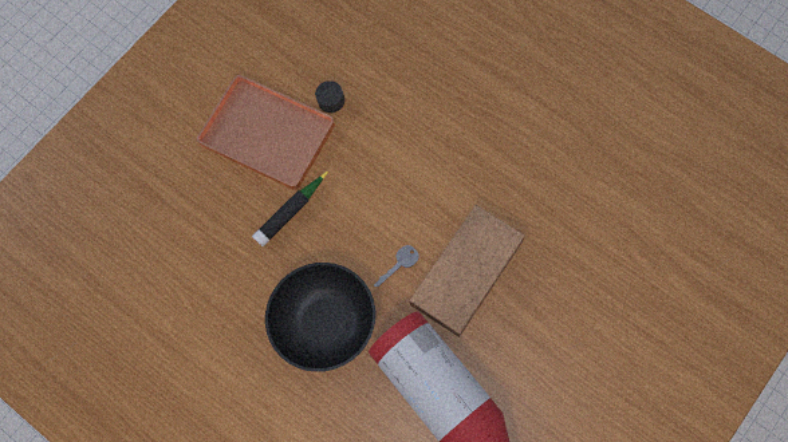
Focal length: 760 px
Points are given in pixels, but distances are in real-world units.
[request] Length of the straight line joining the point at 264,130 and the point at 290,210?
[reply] approximately 10 cm
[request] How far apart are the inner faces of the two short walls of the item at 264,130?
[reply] approximately 12 cm
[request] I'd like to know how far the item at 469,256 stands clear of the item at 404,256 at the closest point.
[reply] approximately 2 cm
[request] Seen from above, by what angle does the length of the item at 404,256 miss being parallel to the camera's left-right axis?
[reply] approximately 42°
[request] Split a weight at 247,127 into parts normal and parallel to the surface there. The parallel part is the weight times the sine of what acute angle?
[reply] approximately 0°
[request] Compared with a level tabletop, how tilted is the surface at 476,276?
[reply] approximately 0°
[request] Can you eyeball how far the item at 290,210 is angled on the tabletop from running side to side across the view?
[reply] approximately 47°
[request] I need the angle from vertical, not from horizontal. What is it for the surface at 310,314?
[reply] approximately 90°
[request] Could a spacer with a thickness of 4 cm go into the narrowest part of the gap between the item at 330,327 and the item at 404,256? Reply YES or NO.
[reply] NO
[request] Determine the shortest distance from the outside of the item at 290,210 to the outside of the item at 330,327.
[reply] approximately 5 cm
